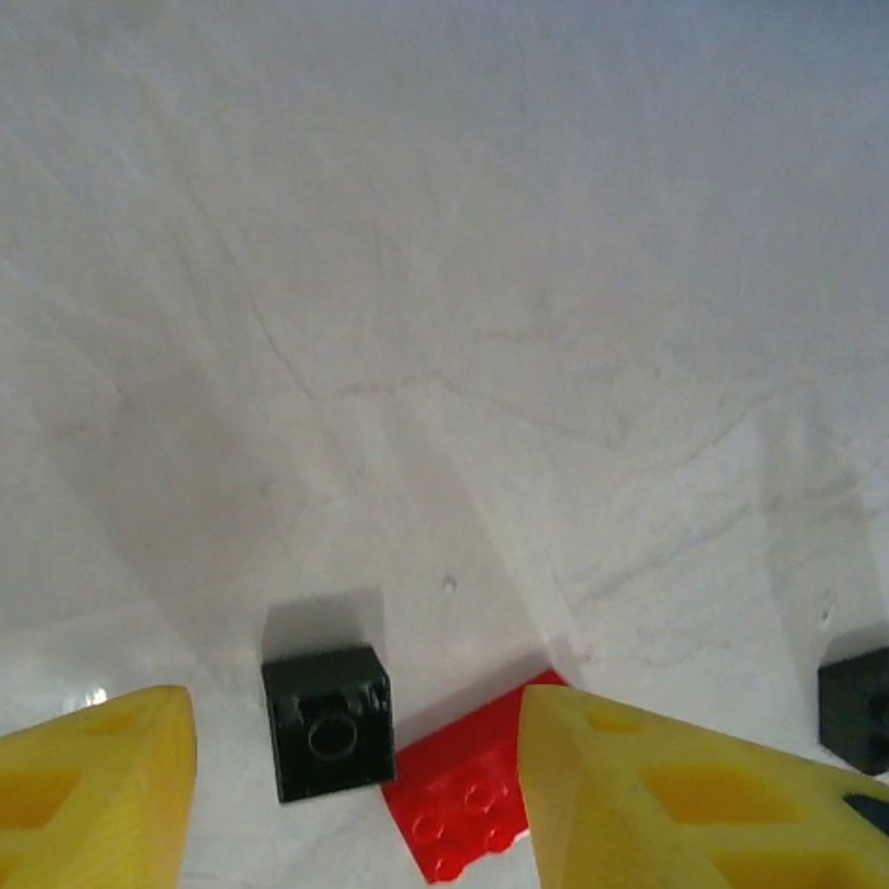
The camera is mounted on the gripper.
Input: Tracing a straight line with your finger from the red lego located at <471, 811> toward the black lego located at <326, 724>, do you move left or right?
Output: Left
Input: In a mirrored, selfie-style preview of this shot, which way from the red lego located at <471, 811> is the black lego located at <326, 724>: left or right?
Output: Right
